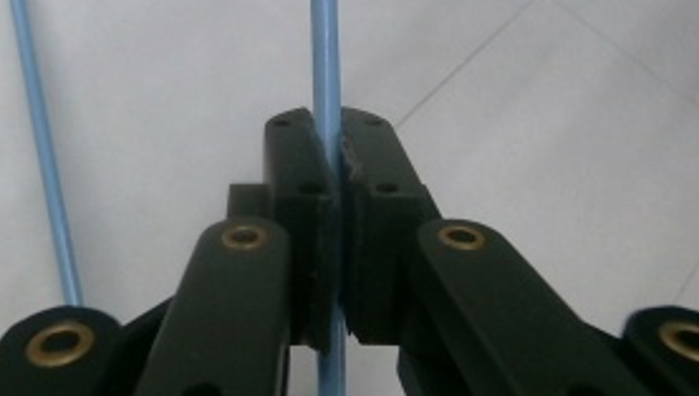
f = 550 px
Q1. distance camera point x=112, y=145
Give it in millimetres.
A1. I'd say 149 millimetres.

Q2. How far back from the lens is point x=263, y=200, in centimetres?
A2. Approximately 8.9 centimetres.

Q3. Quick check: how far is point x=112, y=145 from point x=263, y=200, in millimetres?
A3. I'd say 82 millimetres.

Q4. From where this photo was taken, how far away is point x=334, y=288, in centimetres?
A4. Close to 8.7 centimetres.

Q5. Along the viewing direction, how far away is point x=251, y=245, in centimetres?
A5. Looks like 7.2 centimetres.

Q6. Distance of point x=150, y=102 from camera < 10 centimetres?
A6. No.

